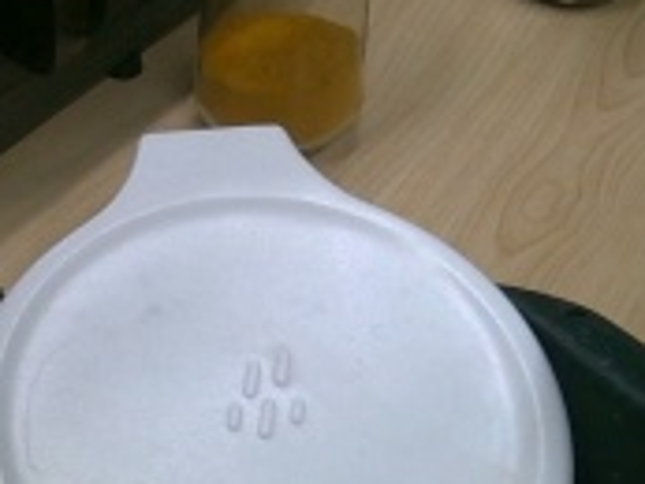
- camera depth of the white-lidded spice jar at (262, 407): 8.0 cm
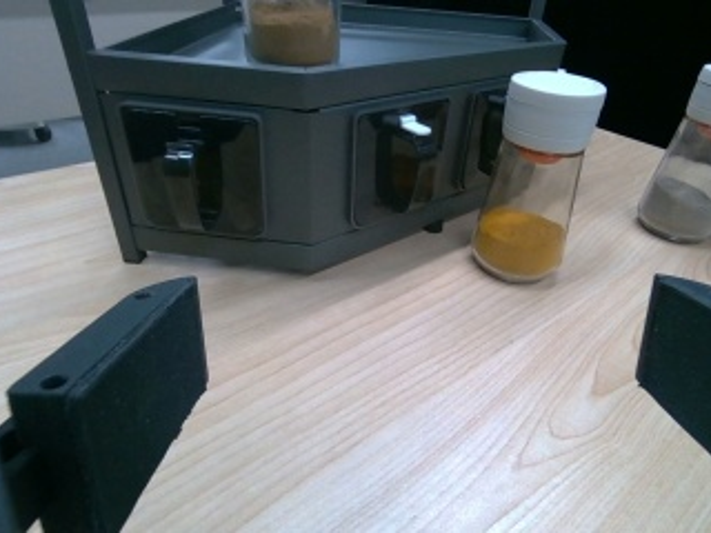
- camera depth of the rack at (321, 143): 29.6 cm
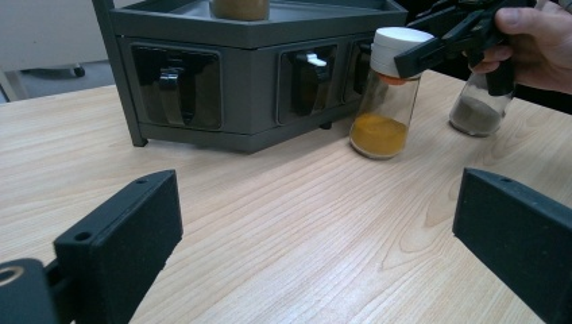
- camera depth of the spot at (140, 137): 33.4 cm
